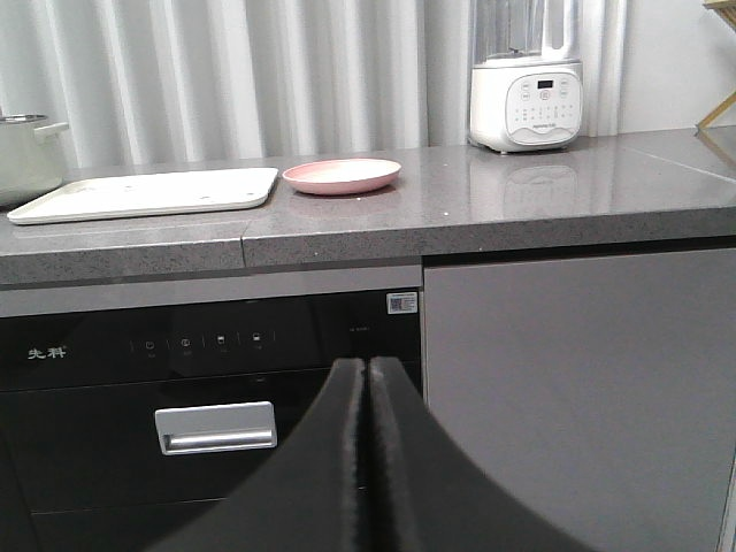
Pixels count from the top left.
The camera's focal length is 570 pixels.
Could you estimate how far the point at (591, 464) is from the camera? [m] 0.848m
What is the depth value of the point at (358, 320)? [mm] 763mm
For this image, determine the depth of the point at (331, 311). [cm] 75.7cm
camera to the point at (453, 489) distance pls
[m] 0.072m
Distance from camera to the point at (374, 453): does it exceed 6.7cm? yes
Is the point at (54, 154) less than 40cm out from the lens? no
